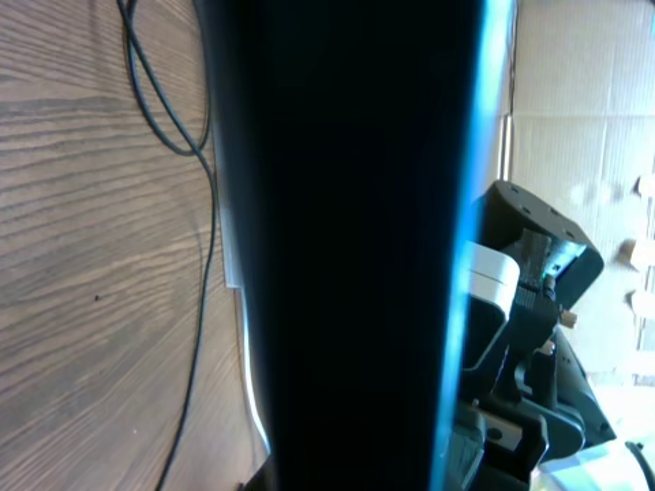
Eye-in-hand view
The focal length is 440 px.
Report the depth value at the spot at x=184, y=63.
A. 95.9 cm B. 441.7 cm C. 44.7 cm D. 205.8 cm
C. 44.7 cm

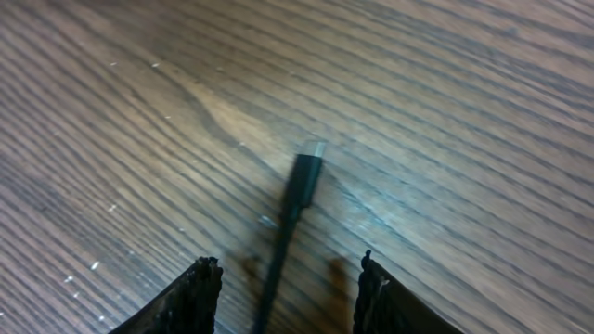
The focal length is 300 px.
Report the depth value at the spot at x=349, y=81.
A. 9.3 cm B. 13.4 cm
B. 13.4 cm

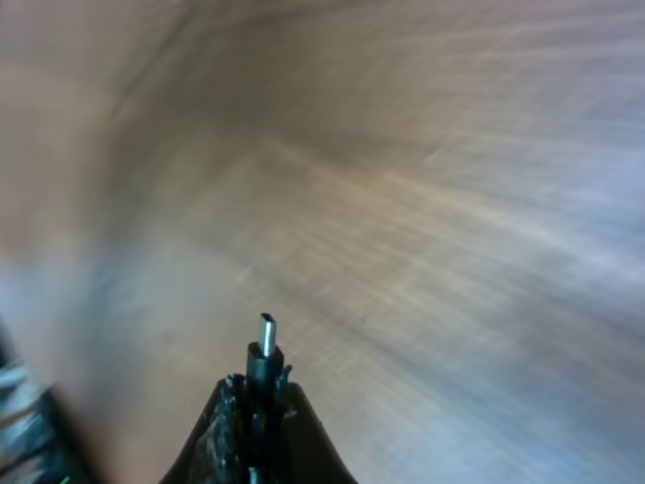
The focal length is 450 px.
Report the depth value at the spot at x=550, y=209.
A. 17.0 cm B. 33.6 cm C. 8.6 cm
A. 17.0 cm

